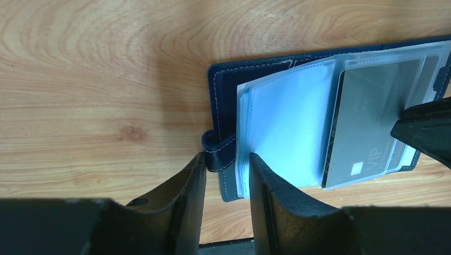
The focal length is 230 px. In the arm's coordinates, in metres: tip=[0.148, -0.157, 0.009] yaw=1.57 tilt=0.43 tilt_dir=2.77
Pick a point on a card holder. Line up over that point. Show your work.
Card holder: pixel (227, 74)
Going straight down, the gripper lands at: (227, 156)
Gap right in the image: about 0.000 m
Gap up in the image: about 0.054 m
Image right, in the arm's axes = (cos(yaw), sin(yaw)) = (cos(1.57), sin(1.57)) = (0.001, 1.000)
Image up, in the arm's axes = (-sin(yaw), cos(yaw)) = (-1.000, 0.001)
Move = gap right * image right + gap up * image up = 0.000 * (0.001, 1.000) + 0.054 * (-1.000, 0.001) = (-0.054, 0.000) m
Goal = tip + move = (0.148, -0.157) + (-0.054, 0.000) = (0.094, -0.157) m
Length of the move = sqrt((-0.054)^2 + 0.000^2) = 0.054 m
Lined up already (within 0.02 m)? 0.054 >= 0.02, so no
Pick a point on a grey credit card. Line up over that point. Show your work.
Grey credit card: pixel (376, 87)
Going straight down, the gripper lands at: (227, 156)
Gap right in the image: about 0.089 m
Gap up in the image: about 0.046 m
Image right, in the arm's axes = (cos(yaw), sin(yaw)) = (cos(1.57), sin(1.57)) = (0.001, 1.000)
Image up, in the arm's axes = (-sin(yaw), cos(yaw)) = (-1.000, 0.001)
Move = gap right * image right + gap up * image up = 0.089 * (0.001, 1.000) + 0.046 * (-1.000, 0.001) = (-0.046, 0.089) m
Goal = tip + move = (0.148, -0.157) + (-0.046, 0.089) = (0.102, -0.068) m
Length of the move = sqrt((-0.046)^2 + 0.089^2) = 0.100 m
Lined up already (within 0.02 m)? 0.100 >= 0.02, so no
